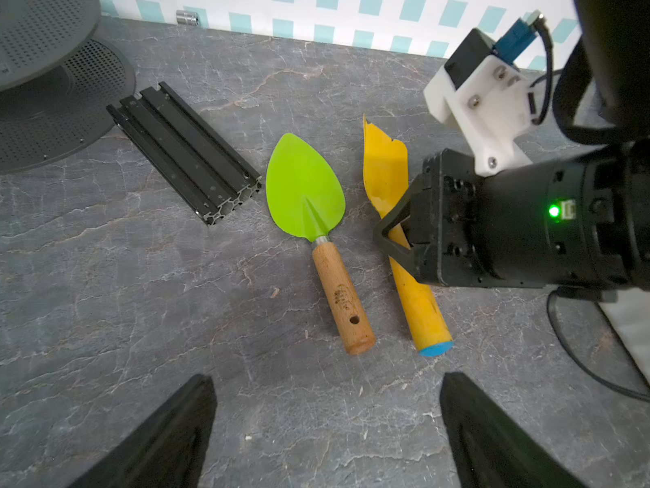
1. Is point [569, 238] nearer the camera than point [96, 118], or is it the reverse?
point [569, 238]
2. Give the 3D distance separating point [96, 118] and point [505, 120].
13.6 inches
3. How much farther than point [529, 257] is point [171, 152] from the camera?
4.5 inches
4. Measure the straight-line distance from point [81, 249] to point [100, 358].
3.3 inches
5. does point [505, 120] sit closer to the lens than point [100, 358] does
yes
